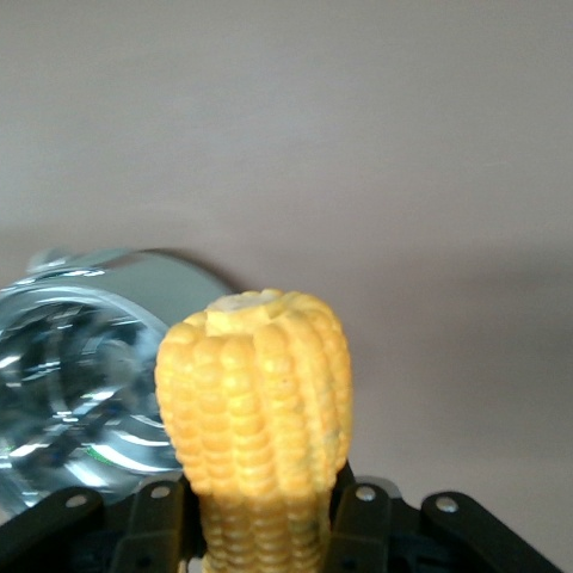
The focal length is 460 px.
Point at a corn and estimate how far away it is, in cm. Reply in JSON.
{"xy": [254, 370], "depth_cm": 10.6}
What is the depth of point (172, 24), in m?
0.400
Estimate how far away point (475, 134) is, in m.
0.373
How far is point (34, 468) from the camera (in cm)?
40.0
